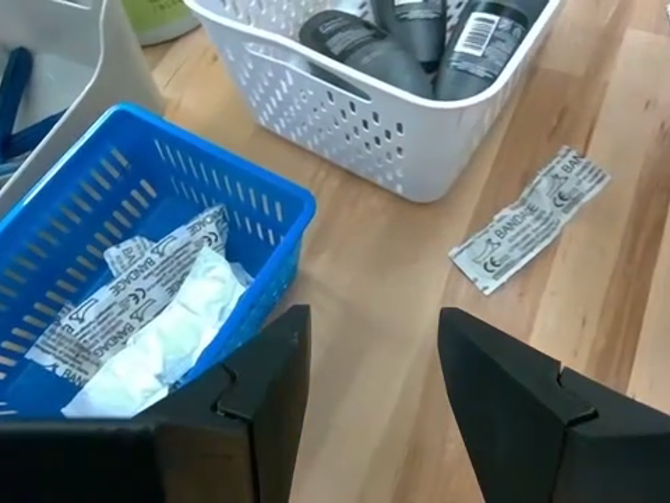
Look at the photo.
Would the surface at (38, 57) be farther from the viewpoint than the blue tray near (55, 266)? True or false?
true

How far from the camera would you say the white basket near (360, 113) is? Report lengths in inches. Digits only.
7.3

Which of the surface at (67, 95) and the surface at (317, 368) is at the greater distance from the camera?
surface at (67, 95)

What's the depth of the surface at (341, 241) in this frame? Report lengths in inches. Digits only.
9.2

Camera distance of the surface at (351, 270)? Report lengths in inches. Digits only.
8.9

